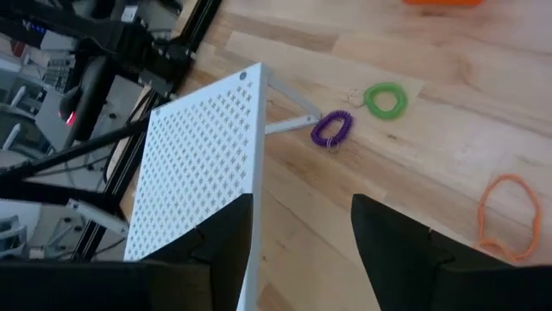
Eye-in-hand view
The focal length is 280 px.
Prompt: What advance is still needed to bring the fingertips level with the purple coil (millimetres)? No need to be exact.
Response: 259 millimeters

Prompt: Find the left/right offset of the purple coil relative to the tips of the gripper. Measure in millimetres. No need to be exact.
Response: 61 millimeters right

